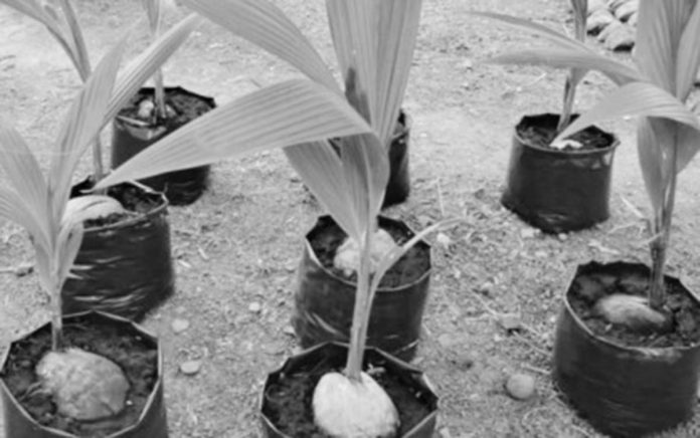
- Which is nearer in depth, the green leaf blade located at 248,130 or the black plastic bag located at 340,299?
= green leaf blade
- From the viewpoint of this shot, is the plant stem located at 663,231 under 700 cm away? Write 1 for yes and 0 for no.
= 1
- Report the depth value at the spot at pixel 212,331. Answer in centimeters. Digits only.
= 345.7
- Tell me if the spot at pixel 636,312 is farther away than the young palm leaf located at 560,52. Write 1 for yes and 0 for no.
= 1
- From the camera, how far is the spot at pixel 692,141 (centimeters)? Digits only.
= 290.8
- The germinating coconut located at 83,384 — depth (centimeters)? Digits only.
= 284.0
